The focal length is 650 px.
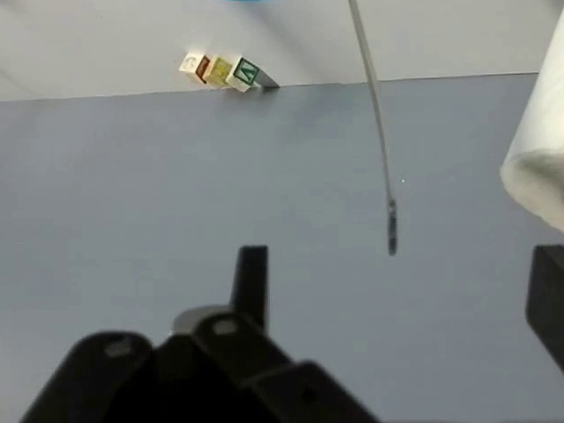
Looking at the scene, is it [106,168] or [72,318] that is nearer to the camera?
[72,318]

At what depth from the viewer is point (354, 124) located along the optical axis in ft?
2.533

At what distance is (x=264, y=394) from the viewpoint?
0.310ft

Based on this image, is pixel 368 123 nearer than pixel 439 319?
No

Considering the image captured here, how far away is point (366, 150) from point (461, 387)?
291 mm

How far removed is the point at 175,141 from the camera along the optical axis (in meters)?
1.005

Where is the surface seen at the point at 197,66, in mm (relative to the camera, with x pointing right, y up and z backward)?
(-116, 199, -890)

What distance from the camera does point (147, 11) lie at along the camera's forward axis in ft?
2.811

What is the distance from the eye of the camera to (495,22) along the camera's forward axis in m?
0.591

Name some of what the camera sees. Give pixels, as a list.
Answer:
- cake knife [372,79]

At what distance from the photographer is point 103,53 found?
1052mm

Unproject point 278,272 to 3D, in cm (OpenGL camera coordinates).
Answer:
(-0.4, -6.9, -74.9)

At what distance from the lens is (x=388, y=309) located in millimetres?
637

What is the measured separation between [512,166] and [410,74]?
0.547 metres

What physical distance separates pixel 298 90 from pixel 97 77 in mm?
470

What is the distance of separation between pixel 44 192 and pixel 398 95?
0.758m

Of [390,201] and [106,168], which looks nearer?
[390,201]

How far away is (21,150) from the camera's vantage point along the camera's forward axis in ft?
4.530
